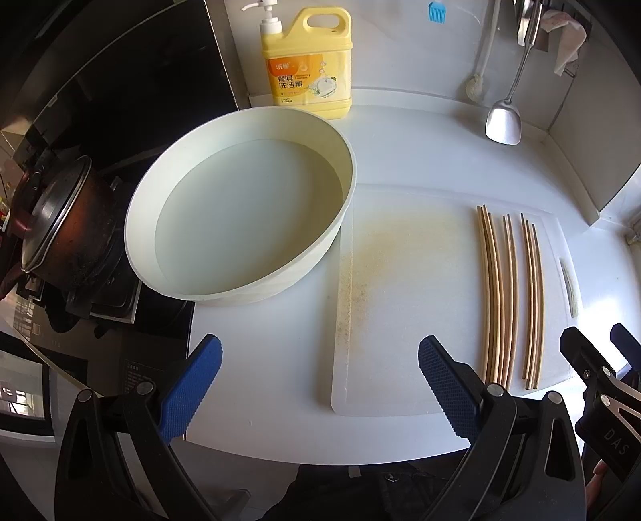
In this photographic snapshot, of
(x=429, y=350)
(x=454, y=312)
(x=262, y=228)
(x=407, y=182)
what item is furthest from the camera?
(x=407, y=182)

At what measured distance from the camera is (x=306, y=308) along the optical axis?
256 millimetres

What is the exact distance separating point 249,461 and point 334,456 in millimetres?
94

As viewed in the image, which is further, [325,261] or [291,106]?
[291,106]

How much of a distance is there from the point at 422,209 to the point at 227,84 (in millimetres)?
371

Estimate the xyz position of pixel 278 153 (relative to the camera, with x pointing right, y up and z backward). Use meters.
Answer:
(-0.061, 0.165, -0.324)

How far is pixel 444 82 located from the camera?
1.124 ft

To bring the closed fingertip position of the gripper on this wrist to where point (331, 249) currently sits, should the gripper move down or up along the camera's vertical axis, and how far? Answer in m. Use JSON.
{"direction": "up", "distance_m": 0.056}

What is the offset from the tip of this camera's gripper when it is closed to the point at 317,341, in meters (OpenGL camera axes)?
(-0.003, -0.039, -0.110)

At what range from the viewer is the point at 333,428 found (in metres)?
0.204

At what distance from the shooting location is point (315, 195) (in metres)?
0.290

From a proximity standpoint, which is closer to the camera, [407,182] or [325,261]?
[325,261]

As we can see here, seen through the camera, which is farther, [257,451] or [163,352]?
[163,352]

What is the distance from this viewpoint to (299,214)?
0.916 feet

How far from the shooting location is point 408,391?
8.12 inches

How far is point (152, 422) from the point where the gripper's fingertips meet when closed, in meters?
0.096

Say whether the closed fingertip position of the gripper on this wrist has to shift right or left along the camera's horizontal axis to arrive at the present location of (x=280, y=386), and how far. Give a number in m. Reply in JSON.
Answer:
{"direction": "left", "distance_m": 0.040}

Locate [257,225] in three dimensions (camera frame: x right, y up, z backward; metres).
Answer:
(-0.074, 0.050, -0.277)

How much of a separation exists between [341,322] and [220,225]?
0.603 ft

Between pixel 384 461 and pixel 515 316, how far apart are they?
216 mm

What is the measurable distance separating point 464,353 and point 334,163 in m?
0.276

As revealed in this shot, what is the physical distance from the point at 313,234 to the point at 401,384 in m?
0.182

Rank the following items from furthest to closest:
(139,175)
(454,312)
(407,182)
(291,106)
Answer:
(139,175)
(291,106)
(407,182)
(454,312)

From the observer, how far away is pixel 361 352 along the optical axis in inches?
8.90

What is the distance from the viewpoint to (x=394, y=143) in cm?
35.6

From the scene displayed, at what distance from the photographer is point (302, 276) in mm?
247

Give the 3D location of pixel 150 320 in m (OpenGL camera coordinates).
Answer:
(-0.226, -0.069, -0.263)
